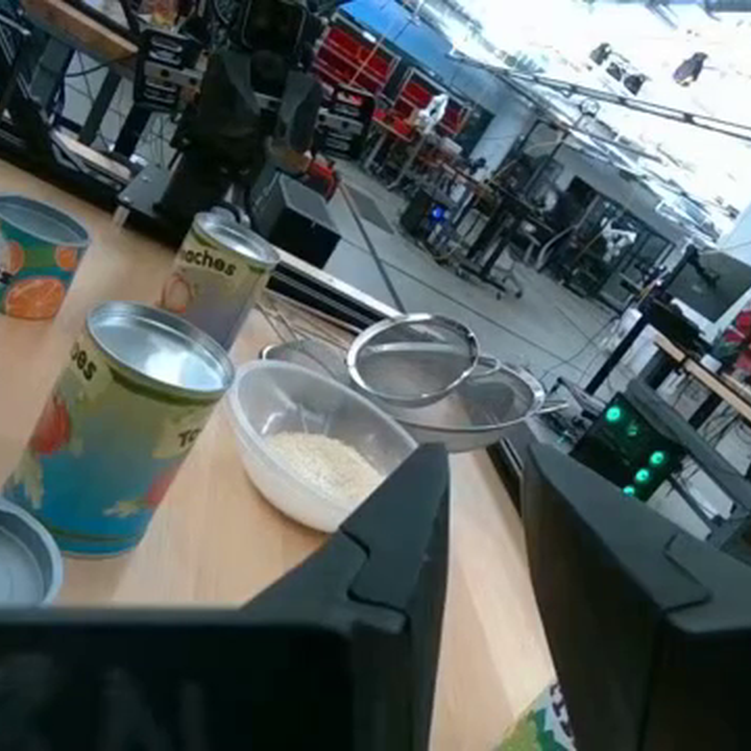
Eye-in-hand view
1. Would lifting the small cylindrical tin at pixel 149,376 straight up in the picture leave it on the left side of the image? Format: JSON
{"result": "yes"}
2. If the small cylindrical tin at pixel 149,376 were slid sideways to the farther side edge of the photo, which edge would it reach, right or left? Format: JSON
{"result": "right"}
